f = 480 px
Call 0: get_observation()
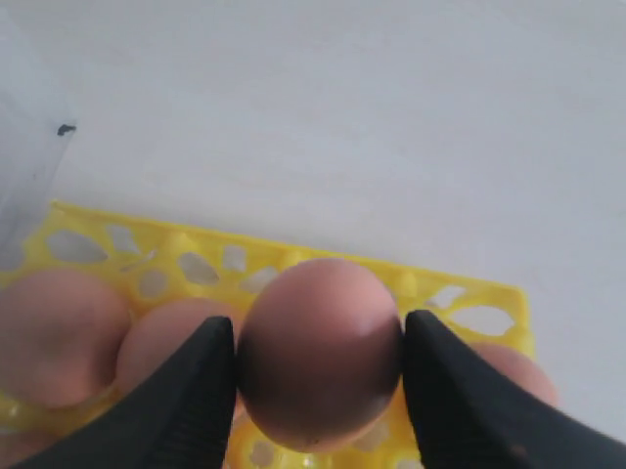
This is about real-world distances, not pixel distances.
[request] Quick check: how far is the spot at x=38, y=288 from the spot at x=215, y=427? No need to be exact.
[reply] Approximately 7 cm.
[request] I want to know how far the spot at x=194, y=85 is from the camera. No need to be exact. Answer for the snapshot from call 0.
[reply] Approximately 25 cm.
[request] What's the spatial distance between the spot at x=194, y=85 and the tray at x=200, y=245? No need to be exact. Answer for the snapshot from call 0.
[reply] Approximately 10 cm.
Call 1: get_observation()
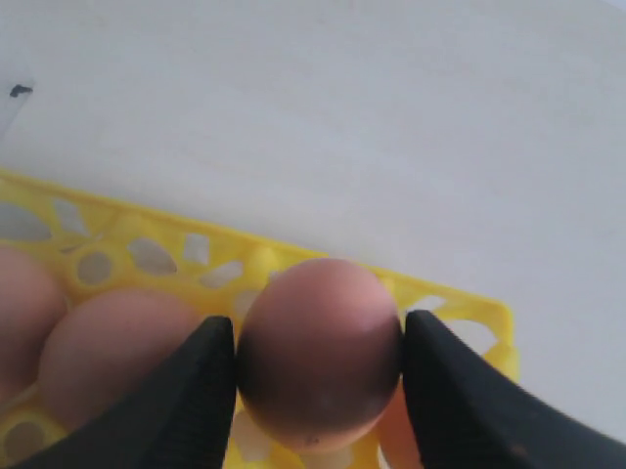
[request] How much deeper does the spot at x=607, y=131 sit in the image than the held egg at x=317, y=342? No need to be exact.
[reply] Approximately 17 cm.
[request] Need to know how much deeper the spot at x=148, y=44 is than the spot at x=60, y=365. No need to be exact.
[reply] Approximately 12 cm.
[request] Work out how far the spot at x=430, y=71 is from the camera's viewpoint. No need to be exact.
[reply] Approximately 26 cm.
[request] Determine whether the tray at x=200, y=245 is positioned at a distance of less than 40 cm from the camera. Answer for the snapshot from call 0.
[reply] Yes.
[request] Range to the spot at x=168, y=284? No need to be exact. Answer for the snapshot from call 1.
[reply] Approximately 16 cm.
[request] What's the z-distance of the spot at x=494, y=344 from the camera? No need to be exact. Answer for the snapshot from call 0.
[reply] Approximately 17 cm.
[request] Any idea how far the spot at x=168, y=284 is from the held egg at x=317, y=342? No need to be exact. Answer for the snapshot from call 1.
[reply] Approximately 7 cm.
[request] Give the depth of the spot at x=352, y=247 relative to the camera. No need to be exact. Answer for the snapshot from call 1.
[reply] Approximately 22 cm.
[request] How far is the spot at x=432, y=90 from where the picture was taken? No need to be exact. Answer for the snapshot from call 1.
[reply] Approximately 26 cm.
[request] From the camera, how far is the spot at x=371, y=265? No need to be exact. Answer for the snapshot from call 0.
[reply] Approximately 20 cm.
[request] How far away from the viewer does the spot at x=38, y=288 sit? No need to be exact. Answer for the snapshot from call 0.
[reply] Approximately 14 cm.
